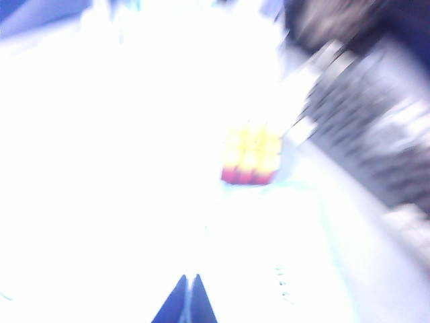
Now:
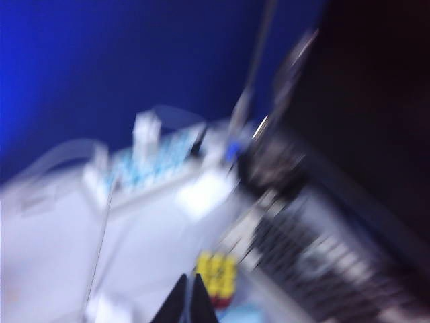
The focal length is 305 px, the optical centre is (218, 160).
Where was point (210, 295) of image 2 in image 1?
[245, 170]
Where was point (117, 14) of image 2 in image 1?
out of view
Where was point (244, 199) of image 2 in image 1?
[293, 57]
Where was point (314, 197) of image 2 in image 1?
[393, 53]
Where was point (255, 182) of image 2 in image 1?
[311, 30]
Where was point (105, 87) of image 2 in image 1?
out of view
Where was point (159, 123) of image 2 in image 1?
out of view
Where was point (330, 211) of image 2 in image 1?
[415, 72]
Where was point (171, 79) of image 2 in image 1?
out of view
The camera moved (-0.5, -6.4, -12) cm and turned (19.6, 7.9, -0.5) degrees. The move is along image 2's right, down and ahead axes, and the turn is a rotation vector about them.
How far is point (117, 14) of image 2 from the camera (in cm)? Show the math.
In image 1: out of view, so can't triangulate
Depth by eye ≈ 44.1 cm
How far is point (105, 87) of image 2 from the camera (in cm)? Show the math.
In image 1: out of view, so can't triangulate
Depth by eye ≈ 50.8 cm
